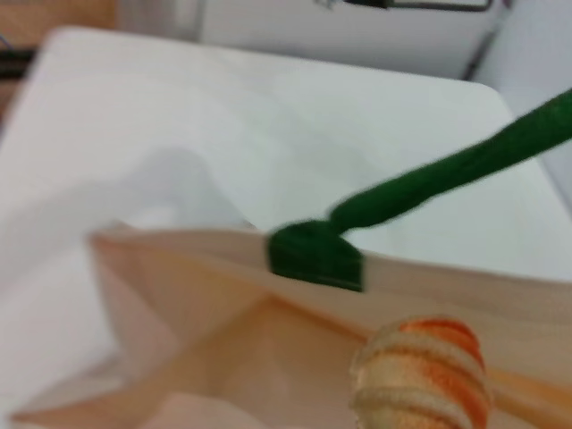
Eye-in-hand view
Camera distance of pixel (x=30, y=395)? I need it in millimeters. approx. 370 mm
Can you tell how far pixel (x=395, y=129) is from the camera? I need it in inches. approx. 25.4 in
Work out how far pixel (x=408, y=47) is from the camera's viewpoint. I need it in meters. approx. 0.737 m
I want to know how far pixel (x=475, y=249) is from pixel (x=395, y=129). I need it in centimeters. approx. 17.7 cm
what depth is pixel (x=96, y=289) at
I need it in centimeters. approx. 42.6 cm
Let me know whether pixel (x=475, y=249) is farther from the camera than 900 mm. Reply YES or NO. NO
